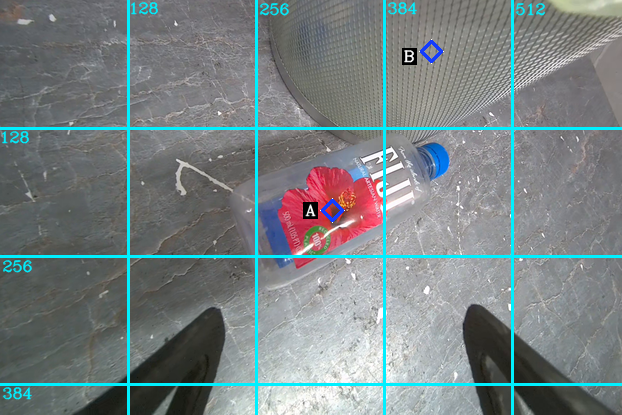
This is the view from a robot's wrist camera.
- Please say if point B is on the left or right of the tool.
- right
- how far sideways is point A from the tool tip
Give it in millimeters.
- left 7mm
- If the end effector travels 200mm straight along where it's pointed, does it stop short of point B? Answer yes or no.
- no
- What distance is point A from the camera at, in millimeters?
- 143mm
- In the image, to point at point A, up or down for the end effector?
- up
